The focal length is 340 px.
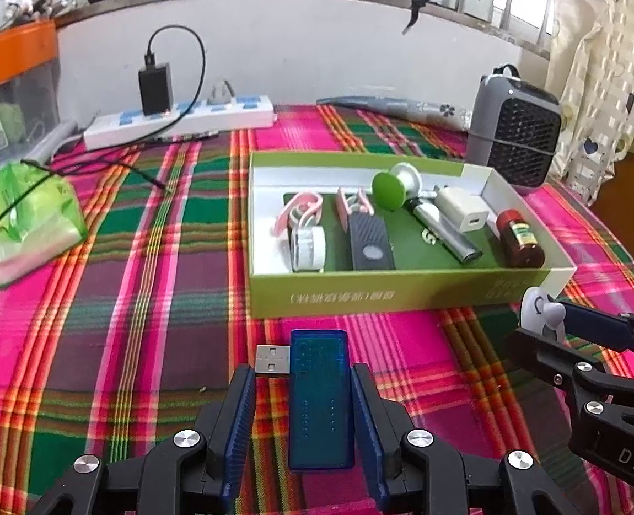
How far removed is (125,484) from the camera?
0.056 metres

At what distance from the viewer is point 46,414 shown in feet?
0.402

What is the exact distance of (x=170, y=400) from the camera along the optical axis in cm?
14.5

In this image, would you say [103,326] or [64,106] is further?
[64,106]

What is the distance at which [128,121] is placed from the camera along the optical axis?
14.30 inches

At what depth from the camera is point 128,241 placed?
22.8cm

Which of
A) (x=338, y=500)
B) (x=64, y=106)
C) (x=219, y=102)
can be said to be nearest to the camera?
(x=338, y=500)

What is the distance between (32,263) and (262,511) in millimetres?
229

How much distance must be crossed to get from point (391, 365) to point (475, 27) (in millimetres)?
752

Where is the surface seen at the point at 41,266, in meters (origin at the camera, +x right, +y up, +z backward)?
(-0.211, -0.002, -0.199)

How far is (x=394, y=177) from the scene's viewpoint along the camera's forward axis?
10.28 inches

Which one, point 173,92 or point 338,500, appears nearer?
point 338,500

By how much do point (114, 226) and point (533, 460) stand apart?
0.955 feet

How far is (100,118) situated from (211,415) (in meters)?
0.472

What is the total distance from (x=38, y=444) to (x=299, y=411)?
144 mm

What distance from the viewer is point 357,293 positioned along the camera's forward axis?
0.598 feet

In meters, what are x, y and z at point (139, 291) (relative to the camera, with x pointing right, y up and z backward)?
(-0.112, -0.020, -0.194)

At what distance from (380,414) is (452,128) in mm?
498

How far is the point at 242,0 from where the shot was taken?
0.461 meters

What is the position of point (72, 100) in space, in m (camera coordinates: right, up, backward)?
(-0.457, 0.314, -0.475)

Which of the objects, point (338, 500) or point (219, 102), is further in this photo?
point (219, 102)

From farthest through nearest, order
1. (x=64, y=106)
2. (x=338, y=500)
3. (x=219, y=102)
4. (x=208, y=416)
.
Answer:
1. (x=64, y=106)
2. (x=219, y=102)
3. (x=338, y=500)
4. (x=208, y=416)

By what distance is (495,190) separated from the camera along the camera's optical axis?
0.991 feet
